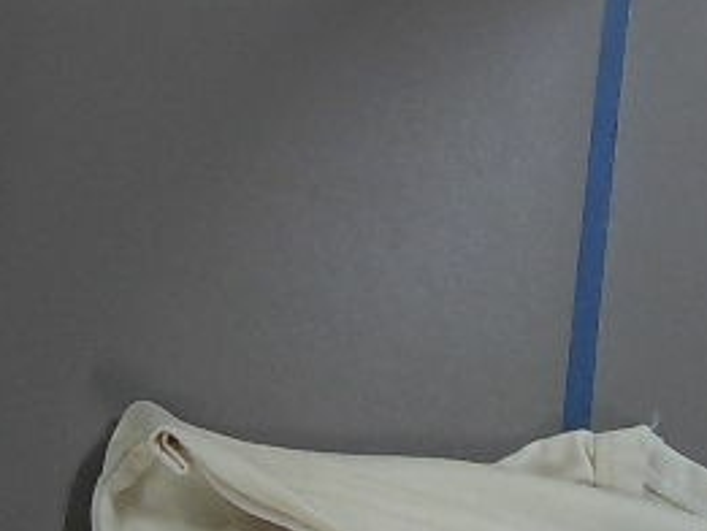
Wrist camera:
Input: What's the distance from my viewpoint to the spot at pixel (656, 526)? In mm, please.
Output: Its depth is about 381 millimetres.
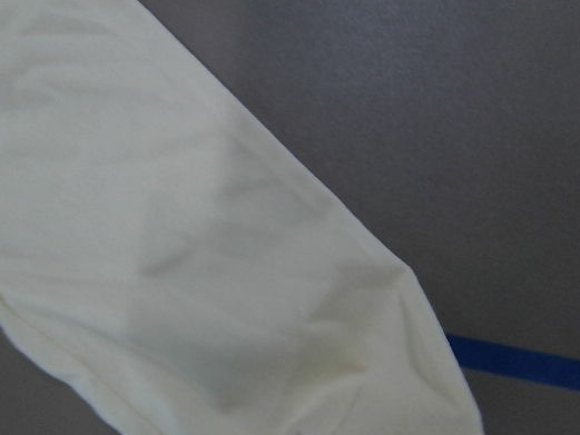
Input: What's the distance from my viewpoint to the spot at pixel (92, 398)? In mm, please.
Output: Its depth is about 174 millimetres.
